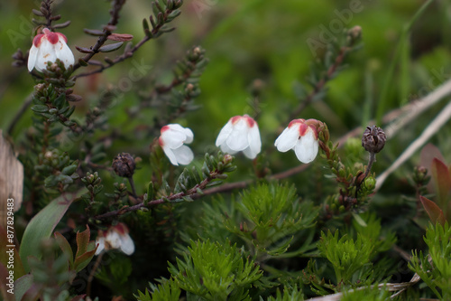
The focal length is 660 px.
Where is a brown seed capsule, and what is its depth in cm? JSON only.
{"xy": [373, 139], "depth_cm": 10.4}
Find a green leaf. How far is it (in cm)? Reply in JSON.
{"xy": [43, 226], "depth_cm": 10.8}
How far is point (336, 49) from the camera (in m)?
0.14
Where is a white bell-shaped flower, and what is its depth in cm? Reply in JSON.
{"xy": [240, 136], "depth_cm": 11.0}
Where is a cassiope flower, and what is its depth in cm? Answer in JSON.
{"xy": [49, 51], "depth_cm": 10.4}
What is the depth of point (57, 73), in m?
0.10
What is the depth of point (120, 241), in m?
0.11
